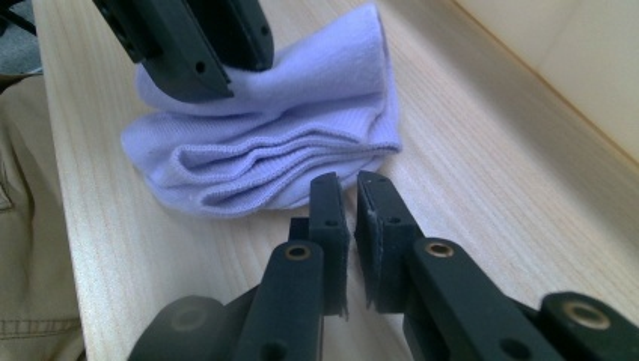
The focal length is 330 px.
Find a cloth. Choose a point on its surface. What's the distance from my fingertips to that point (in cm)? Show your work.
Where the fingertips would meet: at (345, 199), depth ≈ 11.2 cm
Cloth: at (264, 167), depth ≈ 10.3 cm
Ahead = object depth - fingertip depth = 10.3 - 11.2 = -0.9 cm
Right of the fingertips ≈ -2.6 cm
Down from the fingertips ≈ -1.0 cm
Straight-line distance = sqrt(ahead^2 + right^2 + down^2) = sqrt((-0.9)^2 + (-2.6)^2 + (-1.0)^2) = 2.9 cm
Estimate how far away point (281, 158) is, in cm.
10.1
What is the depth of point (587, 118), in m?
0.122
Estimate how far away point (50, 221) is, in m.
0.220
